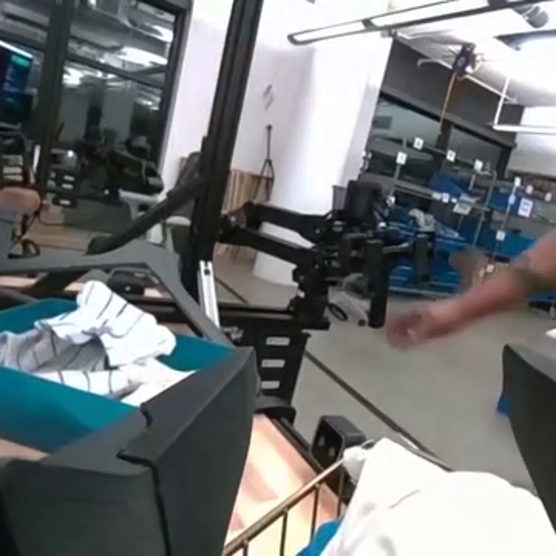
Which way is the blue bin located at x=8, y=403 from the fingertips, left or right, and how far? Roughly 28.9 cm left.
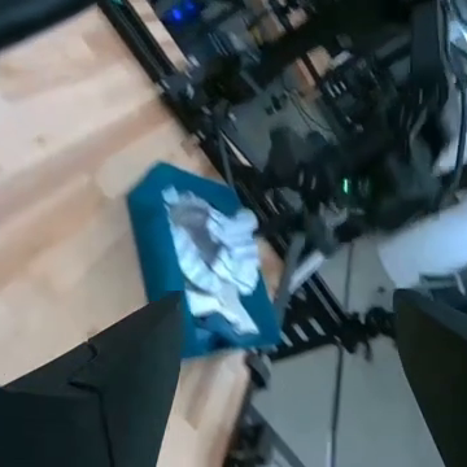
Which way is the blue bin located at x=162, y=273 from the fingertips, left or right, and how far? Roughly 12.5 cm left.
